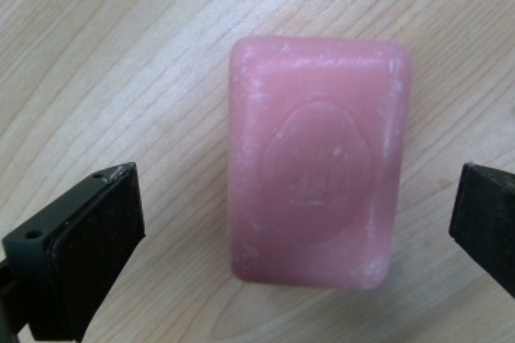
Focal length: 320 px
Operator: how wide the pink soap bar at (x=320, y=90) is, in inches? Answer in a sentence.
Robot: A grasp on the pink soap bar at (x=320, y=90) requires a jaw opening of about 1.9 inches.
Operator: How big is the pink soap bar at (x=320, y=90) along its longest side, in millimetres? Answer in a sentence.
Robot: The maximum extent of the pink soap bar at (x=320, y=90) is roughly 72 millimetres.
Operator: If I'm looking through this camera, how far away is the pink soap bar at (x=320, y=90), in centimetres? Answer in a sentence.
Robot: Looking through the camera, the pink soap bar at (x=320, y=90) is about 8.4 centimetres away.
